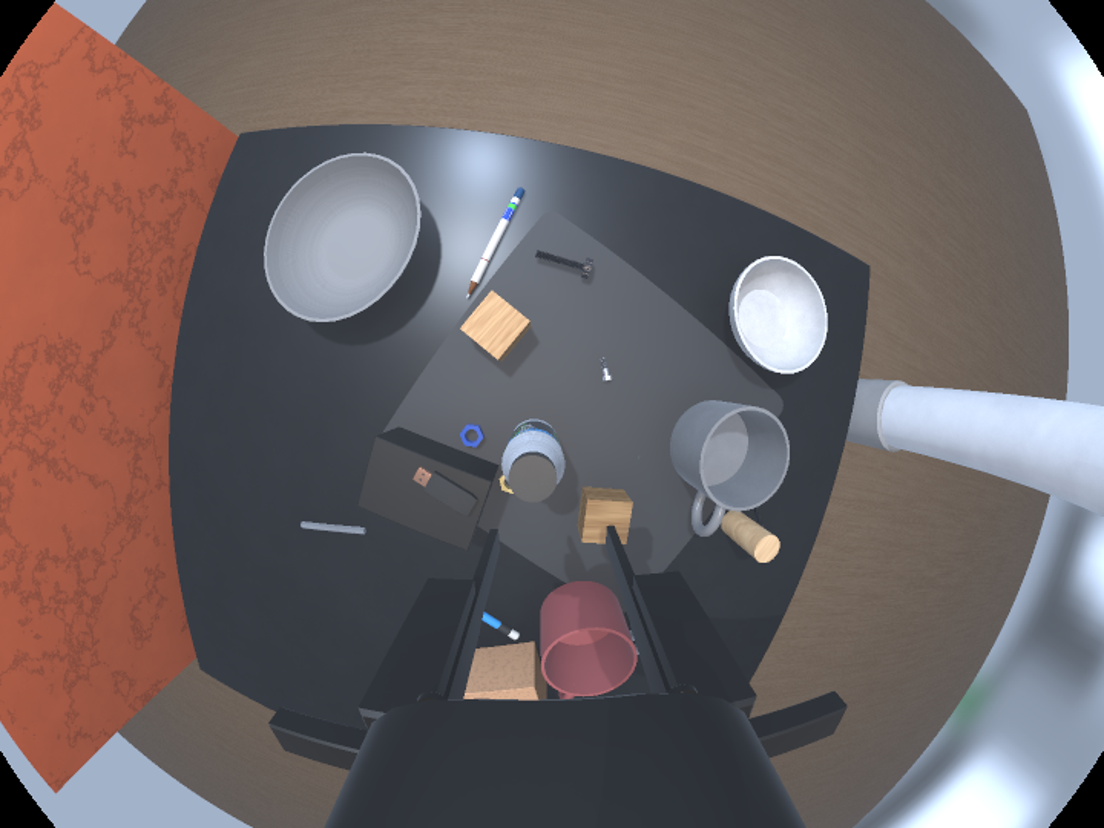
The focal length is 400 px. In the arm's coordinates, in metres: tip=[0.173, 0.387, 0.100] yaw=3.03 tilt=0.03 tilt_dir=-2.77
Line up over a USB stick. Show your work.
USB stick: pixel (445, 491)
Spot straight below the gripper: (546, 477)
Error right in the picture ≈ -0.079 m
Error up in the picture ≈ -0.027 m
Picture right, in the arm's axes = (cos(yaw), sin(yaw)) = (cos(3.03), sin(3.03)) = (-0.994, 0.111)
Picture up, in the arm's axes = (-sin(yaw), cos(yaw)) = (-0.111, -0.994)
Move = error right × picture right + error up × picture up = -0.079 × (-0.994, 0.111) + (-0.027) × (-0.111, -0.994) = (0.082, 0.018) m
New position = tip + move = (0.173, 0.387) + (0.082, 0.018) = (0.255, 0.405) m
Distance to move = √(0.082² + 0.018²) = 0.084 m
Already lined up (within 0.02 m)? 0.084 ≥ 0.02, so no
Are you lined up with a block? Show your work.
Block: pixel (496, 325)
Spot straight below the gripper: (546, 477)
Error right in the picture ≈ -0.037 m
Error up in the picture ≈ 0.104 m
Picture right, in the arm's axes = (cos(yaw), sin(yaw)) = (cos(3.03), sin(3.03)) = (-0.994, 0.111)
Picture up, in the arm's axes = (-sin(yaw), cos(yaw)) = (-0.111, -0.994)
Move = error right × picture right + error up × picture up = -0.037 × (-0.994, 0.111) + 0.104 × (-0.111, -0.994) = (0.025, -0.107) m
New position = tip + move = (0.173, 0.387) + (0.025, -0.107) = (0.198, 0.280) m
Distance to move = √(0.025² + (-0.107)²) = 0.110 m
Lined up (within 0.02 m)? 0.110 ≥ 0.02, so no
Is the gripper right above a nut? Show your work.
Nut: pixel (465, 437)
Spot straight below the gripper: (546, 477)
Error right in the picture ≈ -0.072 m
Error up in the picture ≈ 0.007 m
Picture right, in the arm's axes = (cos(yaw), sin(yaw)) = (cos(3.03), sin(3.03)) = (-0.994, 0.111)
Picture up, in the arm's axes = (-sin(yaw), cos(yaw)) = (-0.111, -0.994)
Move = error right × picture right + error up × picture up = -0.072 × (-0.994, 0.111) + 0.007 × (-0.111, -0.994) = (0.071, -0.015) m
New position = tip + move = (0.173, 0.387) + (0.071, -0.015) = (0.244, 0.372) m
Distance to move = √(0.071² + (-0.015)²) = 0.073 m
Lined up (within 0.02 m)? 0.073 ≥ 0.02, so no
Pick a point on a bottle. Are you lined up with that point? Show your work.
Bottle: pixel (532, 466)
Spot straight below the gripper: (546, 477)
Error right in the picture ≈ -0.008 m
Error up in the picture ≈ 0.006 m
Picture right, in the arm's axes = (cos(yaw), sin(yaw)) = (cos(3.03), sin(3.03)) = (-0.994, 0.111)
Picture up, in the arm's axes = (-sin(yaw), cos(yaw)) = (-0.111, -0.994)
Move = error right × picture right + error up × picture up = -0.008 × (-0.994, 0.111) + 0.006 × (-0.111, -0.994) = (0.007, -0.007) m
New position = tip + move = (0.173, 0.387) + (0.007, -0.007) = (0.180, 0.380) m
Distance to move = √(0.007² + (-0.007)²) = 0.010 m
Lined up (within 0.02 m)? 0.010 < 0.02, so yes
